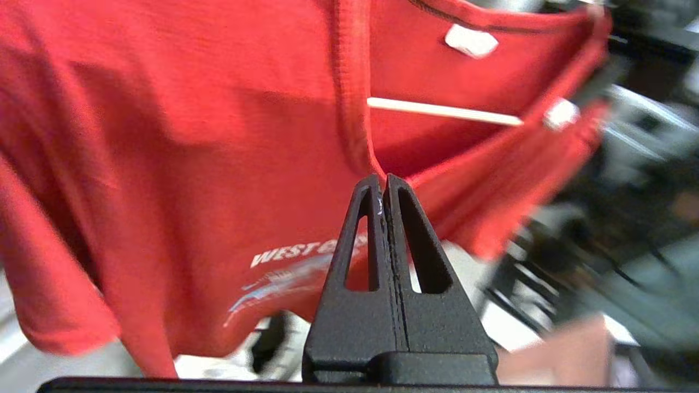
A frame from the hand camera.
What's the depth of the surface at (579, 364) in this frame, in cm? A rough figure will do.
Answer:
27 centimeters
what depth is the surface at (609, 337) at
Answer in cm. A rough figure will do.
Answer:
27 centimeters
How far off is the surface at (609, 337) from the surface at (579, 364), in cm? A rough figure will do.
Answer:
3 centimeters
